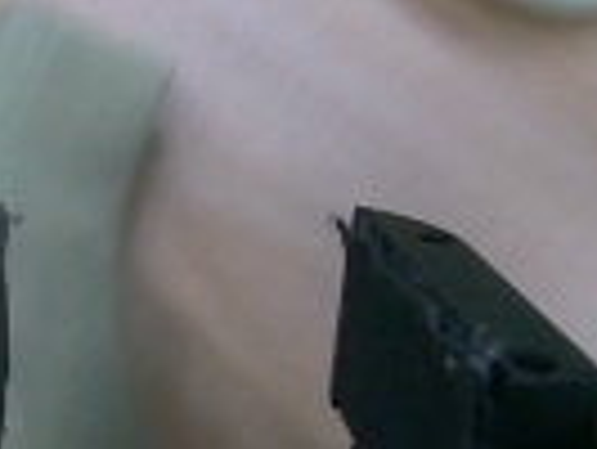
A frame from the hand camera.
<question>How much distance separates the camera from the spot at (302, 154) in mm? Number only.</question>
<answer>144</answer>
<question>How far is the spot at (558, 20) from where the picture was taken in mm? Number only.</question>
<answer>156</answer>
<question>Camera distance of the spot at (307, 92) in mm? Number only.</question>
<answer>147</answer>
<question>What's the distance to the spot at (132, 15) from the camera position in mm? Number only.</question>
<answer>147</answer>
